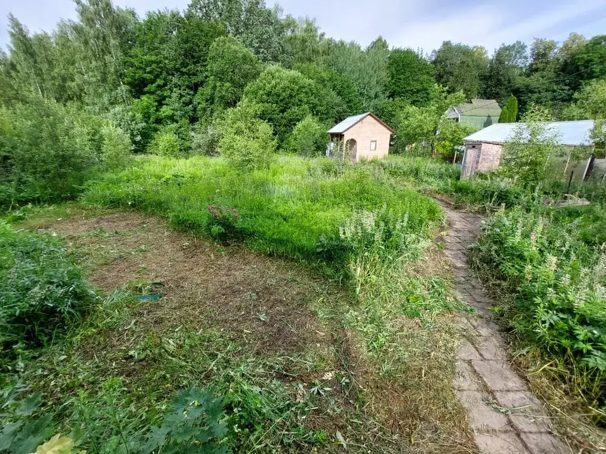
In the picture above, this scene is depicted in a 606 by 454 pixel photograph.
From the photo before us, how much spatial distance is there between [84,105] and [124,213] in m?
18.7

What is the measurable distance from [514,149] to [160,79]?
23092 millimetres

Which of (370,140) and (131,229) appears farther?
(370,140)

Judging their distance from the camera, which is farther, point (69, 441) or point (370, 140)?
point (370, 140)

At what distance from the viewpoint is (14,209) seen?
6.23m

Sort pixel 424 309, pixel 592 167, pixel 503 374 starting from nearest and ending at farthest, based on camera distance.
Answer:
pixel 503 374, pixel 424 309, pixel 592 167

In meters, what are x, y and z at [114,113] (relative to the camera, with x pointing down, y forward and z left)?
(-7.63, 17.21, 12.67)

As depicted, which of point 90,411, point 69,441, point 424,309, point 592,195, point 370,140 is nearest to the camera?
point 69,441

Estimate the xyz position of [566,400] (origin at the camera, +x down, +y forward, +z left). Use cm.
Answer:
(138, 210, -210)

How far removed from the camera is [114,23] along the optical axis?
60.7ft

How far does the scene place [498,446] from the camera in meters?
1.80

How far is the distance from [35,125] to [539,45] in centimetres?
5628

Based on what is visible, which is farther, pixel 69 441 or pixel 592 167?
pixel 592 167

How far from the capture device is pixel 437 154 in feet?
66.4

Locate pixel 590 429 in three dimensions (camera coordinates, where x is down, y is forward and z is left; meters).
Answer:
(1.46, 1.90, -2.07)

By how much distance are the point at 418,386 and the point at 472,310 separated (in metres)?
1.51

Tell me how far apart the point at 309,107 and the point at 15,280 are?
67.9 ft

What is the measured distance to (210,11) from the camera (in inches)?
1008

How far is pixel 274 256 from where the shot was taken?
4.22 m

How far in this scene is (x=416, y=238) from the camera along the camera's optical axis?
4065mm

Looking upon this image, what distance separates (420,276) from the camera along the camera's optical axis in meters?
3.69

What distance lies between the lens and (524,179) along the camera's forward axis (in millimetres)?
7319

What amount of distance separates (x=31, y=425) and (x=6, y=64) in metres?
31.5
